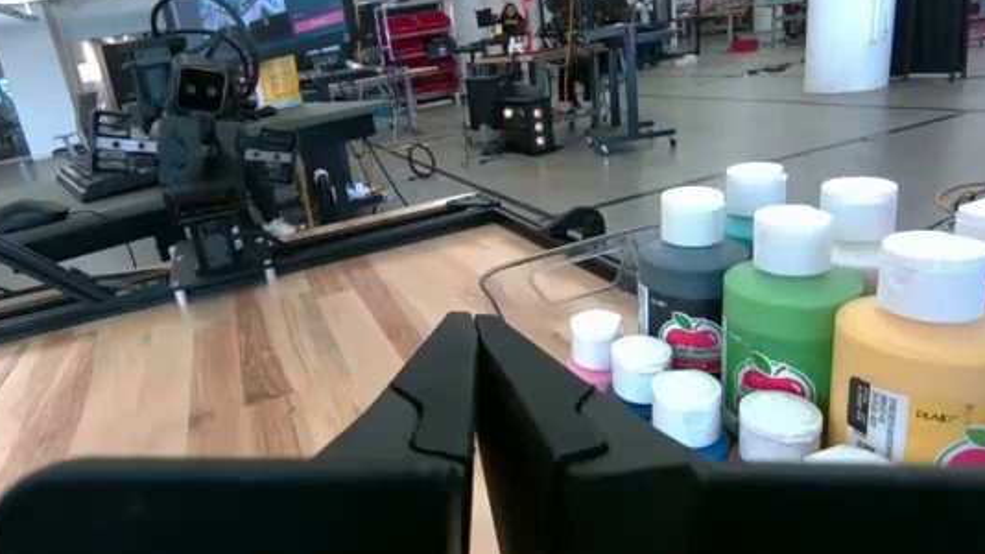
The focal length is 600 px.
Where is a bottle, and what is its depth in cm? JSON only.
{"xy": [788, 290], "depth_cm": 22.6}
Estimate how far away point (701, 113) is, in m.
5.563
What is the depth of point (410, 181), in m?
4.677
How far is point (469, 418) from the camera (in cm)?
6.8
